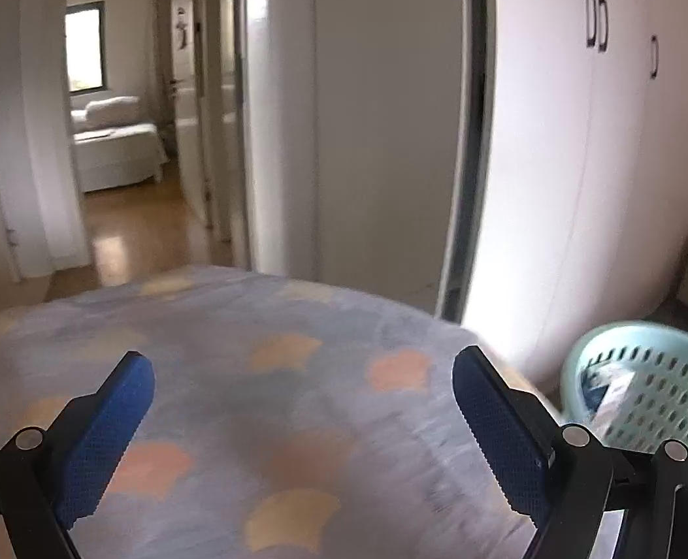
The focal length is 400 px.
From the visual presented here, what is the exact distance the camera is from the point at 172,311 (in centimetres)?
34.1

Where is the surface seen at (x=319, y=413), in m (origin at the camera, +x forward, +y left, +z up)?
(0.264, 0.015, -0.092)

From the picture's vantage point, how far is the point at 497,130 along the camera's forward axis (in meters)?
0.515

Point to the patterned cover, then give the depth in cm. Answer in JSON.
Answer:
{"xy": [240, 401], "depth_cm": 26.6}

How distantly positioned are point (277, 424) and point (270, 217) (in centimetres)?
85.4

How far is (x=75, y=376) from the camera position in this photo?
258 millimetres

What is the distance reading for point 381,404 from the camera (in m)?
0.274

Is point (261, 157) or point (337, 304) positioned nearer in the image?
point (337, 304)

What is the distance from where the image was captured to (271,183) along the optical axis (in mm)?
1009

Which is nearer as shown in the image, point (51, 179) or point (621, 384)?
point (621, 384)

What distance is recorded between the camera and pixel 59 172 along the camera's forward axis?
1661mm

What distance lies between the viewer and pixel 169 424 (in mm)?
241

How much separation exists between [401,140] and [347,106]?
0.727 feet

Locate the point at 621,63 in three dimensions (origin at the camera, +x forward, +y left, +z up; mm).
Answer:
(640, -636, 454)

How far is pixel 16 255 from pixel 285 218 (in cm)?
174.8

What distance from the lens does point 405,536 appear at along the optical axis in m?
0.188

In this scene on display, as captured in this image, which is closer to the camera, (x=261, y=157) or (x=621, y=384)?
(x=621, y=384)

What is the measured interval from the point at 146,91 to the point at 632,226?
488.6 cm
